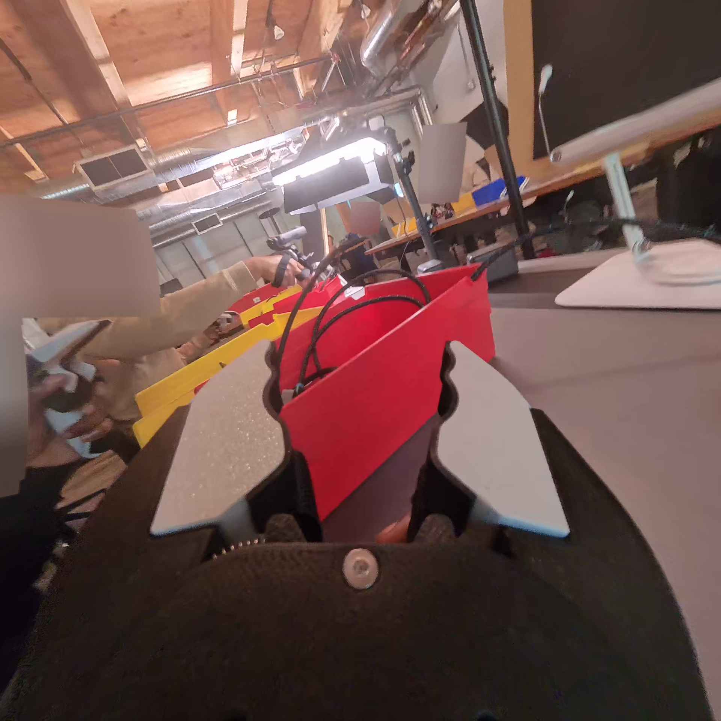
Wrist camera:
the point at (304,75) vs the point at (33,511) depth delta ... 408.0 cm
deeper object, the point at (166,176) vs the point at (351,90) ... the point at (351,90)
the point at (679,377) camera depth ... 21.2 cm
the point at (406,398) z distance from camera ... 26.4 cm
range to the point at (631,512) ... 15.4 cm
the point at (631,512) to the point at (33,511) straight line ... 50.4 cm
